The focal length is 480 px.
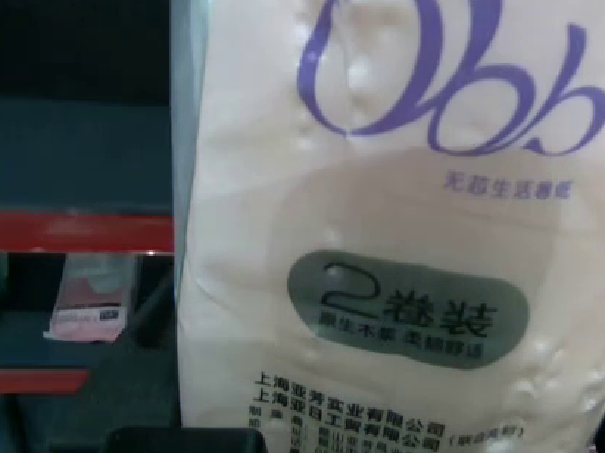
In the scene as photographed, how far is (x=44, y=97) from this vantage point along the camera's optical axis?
1.703ft

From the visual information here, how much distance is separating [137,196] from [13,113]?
0.166 metres

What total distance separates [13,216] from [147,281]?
1.375ft

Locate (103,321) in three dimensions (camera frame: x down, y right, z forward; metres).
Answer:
(0.150, -0.310, 0.799)

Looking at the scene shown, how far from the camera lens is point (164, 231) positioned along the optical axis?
1.470ft

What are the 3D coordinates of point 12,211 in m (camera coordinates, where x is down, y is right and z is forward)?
(-0.014, -0.249, 0.445)

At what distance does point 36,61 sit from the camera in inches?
19.56

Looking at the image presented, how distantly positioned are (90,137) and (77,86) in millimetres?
63

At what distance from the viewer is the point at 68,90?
515mm

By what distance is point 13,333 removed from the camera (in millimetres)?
808

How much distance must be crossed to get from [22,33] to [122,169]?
15.9cm

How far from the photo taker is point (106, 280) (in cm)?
83.4

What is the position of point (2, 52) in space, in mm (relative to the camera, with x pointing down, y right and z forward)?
(-168, -286, 491)

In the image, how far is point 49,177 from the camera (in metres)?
0.465

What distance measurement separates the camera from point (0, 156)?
477mm

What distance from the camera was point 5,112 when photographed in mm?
507
